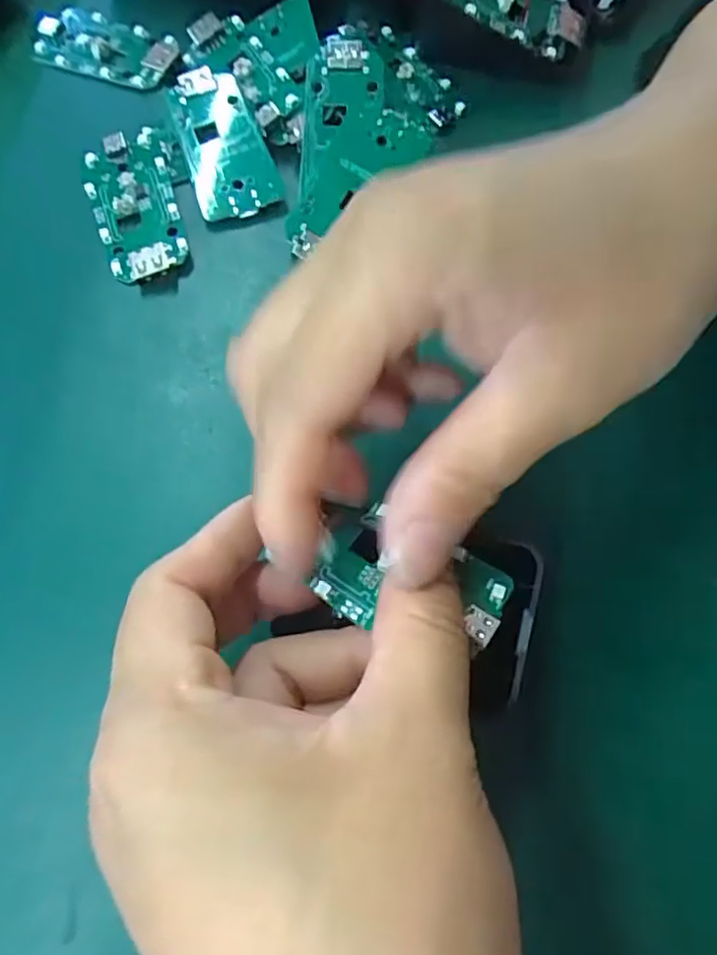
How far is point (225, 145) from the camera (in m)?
0.235
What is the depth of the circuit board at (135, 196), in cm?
23.2
